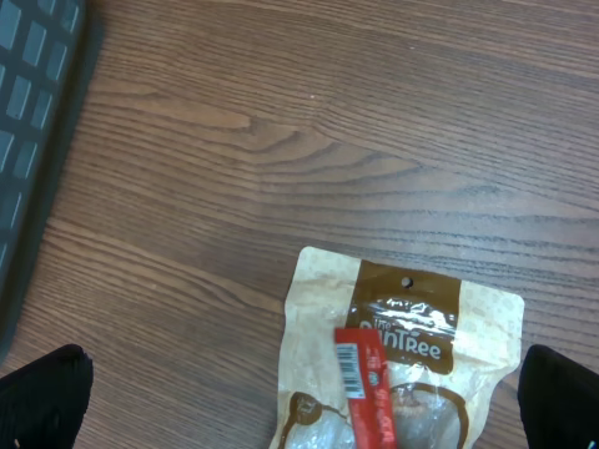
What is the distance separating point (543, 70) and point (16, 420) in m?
0.340

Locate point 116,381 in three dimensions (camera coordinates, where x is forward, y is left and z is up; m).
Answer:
(0.309, 0.141, -0.121)

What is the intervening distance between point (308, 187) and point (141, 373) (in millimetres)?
190

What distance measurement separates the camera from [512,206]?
0.279 metres

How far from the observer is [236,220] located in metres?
0.307

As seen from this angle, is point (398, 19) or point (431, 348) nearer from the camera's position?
point (431, 348)

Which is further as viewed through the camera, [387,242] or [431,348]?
[387,242]

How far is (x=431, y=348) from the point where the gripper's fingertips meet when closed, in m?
0.198

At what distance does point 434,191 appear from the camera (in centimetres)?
28.8

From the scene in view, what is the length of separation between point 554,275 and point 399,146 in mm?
136

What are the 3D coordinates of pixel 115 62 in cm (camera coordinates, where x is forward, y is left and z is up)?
(33.5, 15.3, 13.4)

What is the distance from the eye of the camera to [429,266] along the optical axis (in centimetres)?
28.4

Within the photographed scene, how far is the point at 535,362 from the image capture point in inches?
3.31

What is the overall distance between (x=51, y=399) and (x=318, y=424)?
22.5cm

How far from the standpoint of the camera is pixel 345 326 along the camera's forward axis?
0.284m

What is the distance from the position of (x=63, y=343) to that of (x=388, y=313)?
0.254m

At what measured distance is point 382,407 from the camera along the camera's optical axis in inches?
10.35

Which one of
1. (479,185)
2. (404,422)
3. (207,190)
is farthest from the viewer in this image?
(207,190)

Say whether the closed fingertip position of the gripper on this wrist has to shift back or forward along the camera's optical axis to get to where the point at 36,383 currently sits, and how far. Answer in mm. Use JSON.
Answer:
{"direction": "back", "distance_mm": 20}

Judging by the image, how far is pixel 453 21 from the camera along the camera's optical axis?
0.975 feet

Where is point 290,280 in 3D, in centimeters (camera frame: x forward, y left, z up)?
(29.7, 0.7, -4.1)

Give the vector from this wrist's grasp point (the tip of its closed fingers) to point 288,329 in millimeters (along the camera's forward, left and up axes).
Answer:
(199, 7, -42)

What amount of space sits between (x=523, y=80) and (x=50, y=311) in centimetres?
40.0

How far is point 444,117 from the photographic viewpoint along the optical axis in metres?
0.291

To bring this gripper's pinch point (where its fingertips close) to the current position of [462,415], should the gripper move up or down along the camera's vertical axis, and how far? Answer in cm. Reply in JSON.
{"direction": "down", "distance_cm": 8.9}

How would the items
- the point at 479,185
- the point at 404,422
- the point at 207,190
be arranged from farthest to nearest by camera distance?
the point at 207,190 → the point at 479,185 → the point at 404,422
